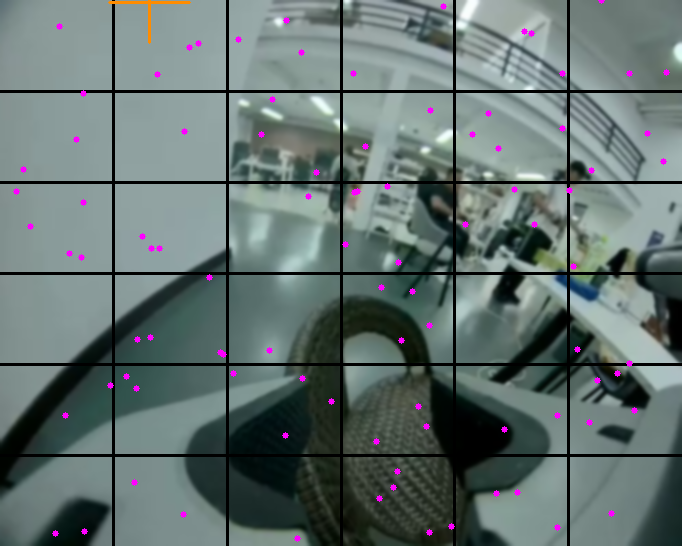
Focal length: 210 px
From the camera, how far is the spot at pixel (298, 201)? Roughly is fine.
Around 415 cm

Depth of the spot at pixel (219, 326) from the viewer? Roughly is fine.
Around 101 cm

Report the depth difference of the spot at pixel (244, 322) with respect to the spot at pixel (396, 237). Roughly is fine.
Around -203 cm

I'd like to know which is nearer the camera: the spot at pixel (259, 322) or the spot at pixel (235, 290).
The spot at pixel (259, 322)

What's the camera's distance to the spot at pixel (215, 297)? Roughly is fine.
Around 117 cm

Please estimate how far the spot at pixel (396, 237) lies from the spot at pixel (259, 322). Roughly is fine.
Around 253 cm

